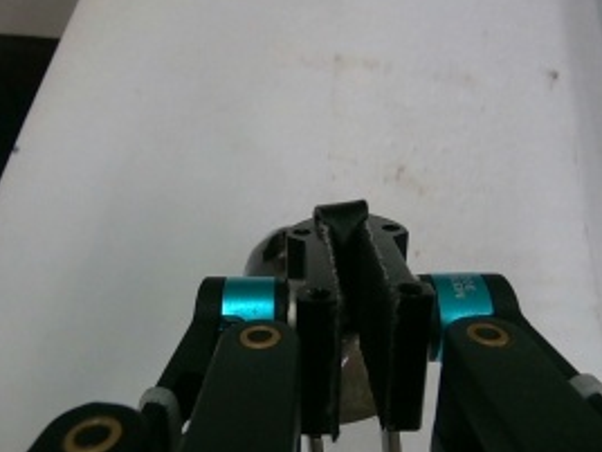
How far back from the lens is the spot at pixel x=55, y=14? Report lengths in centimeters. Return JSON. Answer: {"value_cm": 121.6}
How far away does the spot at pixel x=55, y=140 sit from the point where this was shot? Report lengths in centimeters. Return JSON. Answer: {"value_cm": 21.8}
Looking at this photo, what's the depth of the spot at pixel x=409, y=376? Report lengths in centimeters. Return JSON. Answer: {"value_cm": 8.0}
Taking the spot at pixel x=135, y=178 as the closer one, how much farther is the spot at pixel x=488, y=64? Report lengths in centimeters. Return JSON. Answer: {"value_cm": 5.5}
